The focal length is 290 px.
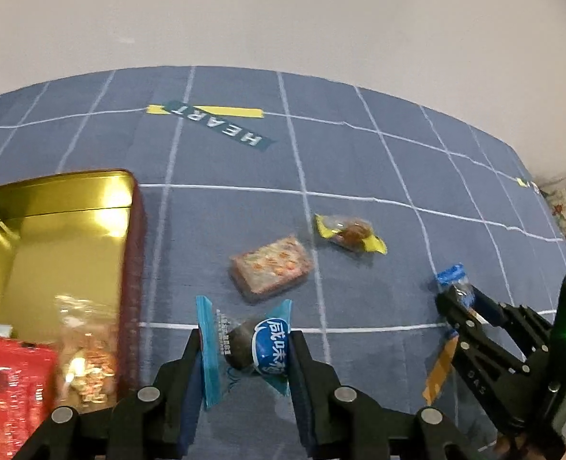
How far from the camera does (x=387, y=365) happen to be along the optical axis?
7.82 inches

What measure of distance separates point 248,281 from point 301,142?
18.7cm

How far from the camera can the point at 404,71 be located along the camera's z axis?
0.41 m

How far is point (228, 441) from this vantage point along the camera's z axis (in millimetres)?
149

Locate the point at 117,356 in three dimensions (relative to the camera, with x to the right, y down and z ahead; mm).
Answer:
(-83, 63, 121)

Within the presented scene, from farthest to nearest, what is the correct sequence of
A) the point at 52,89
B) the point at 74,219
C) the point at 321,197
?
the point at 52,89
the point at 321,197
the point at 74,219

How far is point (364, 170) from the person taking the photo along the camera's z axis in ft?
1.03

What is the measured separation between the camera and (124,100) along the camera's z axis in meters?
0.31

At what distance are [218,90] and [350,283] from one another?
29.0 centimetres

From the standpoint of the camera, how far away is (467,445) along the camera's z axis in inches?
1.87

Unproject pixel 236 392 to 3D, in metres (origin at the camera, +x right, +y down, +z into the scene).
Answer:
(-0.028, 0.105, 0.169)

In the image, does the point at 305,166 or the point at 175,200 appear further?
the point at 305,166

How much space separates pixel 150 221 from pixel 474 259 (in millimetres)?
334

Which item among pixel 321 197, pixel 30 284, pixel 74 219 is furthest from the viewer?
pixel 321 197

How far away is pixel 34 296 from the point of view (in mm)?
165

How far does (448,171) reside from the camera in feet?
1.19

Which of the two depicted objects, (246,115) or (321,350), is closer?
(321,350)

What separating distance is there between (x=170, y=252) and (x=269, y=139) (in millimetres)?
166

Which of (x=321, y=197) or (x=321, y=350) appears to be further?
(x=321, y=197)

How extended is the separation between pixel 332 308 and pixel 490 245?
24.7cm

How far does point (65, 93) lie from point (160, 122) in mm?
198

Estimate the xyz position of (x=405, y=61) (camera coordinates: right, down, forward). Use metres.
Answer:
(0.204, -0.276, 0.392)

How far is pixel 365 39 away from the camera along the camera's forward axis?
1.202 ft
